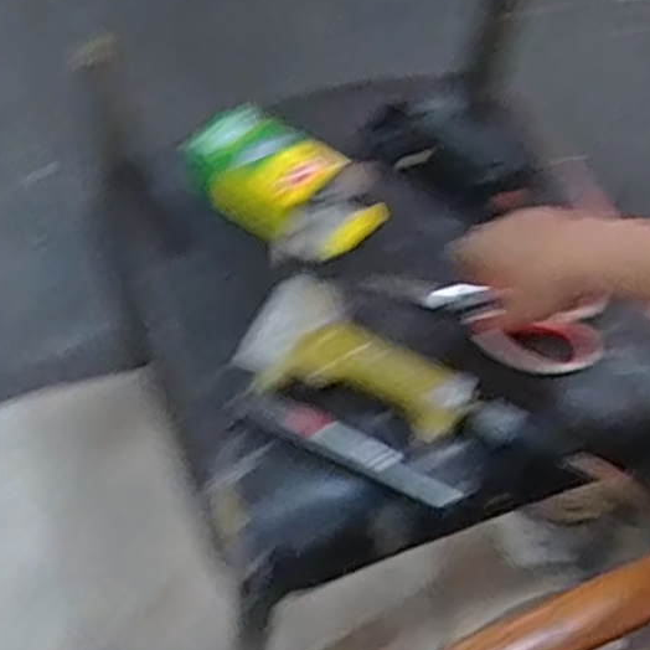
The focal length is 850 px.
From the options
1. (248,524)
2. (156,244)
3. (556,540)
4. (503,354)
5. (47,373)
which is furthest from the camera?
(47,373)

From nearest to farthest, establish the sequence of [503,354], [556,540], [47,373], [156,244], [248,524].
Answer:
[248,524]
[503,354]
[156,244]
[556,540]
[47,373]

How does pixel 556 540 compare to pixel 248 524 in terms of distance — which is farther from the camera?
pixel 556 540

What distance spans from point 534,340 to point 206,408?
271 mm

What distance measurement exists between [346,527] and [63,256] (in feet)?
2.474

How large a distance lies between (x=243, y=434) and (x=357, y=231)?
21.0 centimetres

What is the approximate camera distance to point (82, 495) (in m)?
1.084

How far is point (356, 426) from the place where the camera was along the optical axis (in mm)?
652

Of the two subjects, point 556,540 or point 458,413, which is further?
point 556,540

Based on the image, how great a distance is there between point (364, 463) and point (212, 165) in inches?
12.06

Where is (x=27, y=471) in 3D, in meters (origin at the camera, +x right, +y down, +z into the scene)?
(-0.397, 0.196, 1.136)

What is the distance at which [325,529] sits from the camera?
650 millimetres

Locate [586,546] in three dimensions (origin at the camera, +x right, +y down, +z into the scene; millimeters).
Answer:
(323, 274, 1077)

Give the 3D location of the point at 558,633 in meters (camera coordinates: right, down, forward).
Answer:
(0.145, 0.191, 0.540)

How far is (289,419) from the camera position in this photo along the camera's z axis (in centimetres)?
64.3

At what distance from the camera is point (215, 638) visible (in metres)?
0.974

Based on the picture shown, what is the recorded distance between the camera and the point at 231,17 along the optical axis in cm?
168.2

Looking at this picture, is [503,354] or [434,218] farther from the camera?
[434,218]

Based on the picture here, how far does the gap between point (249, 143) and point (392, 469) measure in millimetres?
317

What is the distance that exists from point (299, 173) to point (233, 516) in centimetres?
29.9

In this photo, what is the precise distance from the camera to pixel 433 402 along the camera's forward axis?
2.159 feet

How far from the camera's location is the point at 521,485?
0.684 m

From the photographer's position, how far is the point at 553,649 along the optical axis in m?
0.530
